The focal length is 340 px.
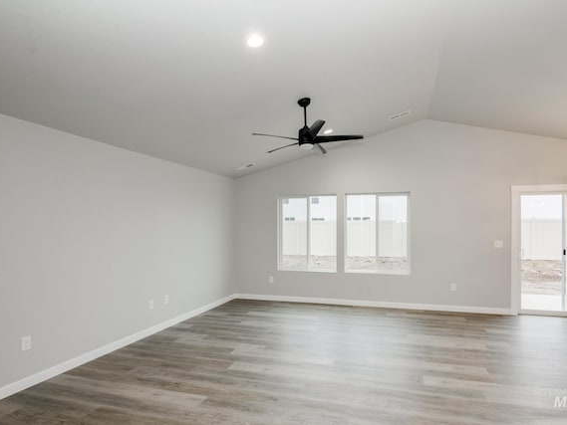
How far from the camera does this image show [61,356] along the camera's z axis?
3.61m

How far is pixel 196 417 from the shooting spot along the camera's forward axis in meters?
2.76

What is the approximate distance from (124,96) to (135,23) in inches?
42.2

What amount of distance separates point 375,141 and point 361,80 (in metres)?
2.62

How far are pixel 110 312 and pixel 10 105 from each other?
2486 mm

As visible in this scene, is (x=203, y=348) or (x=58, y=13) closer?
(x=58, y=13)

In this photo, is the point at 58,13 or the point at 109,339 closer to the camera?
the point at 58,13

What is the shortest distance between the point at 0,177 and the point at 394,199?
5.71 meters

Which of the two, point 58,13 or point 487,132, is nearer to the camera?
point 58,13

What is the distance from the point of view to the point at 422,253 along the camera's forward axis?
6.12 m

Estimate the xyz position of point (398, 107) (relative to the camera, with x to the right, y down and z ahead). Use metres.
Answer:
(1.74, -1.58, 5.18)

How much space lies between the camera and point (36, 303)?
133 inches

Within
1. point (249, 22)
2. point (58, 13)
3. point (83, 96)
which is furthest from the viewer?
point (83, 96)

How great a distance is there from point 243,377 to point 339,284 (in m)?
3.44

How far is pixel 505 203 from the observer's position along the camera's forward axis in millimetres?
5786

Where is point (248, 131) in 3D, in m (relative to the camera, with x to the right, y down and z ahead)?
(-0.48, -1.11, 4.74)

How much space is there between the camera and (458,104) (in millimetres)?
5020

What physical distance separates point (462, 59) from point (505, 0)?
1114 millimetres

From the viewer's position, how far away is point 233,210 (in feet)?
23.8

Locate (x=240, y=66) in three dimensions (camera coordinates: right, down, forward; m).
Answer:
(-0.38, -1.29, 3.04)

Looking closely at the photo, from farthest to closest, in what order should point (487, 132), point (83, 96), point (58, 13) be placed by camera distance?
point (487, 132), point (83, 96), point (58, 13)

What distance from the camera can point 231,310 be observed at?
618cm

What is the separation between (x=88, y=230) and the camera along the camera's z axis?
3939 millimetres
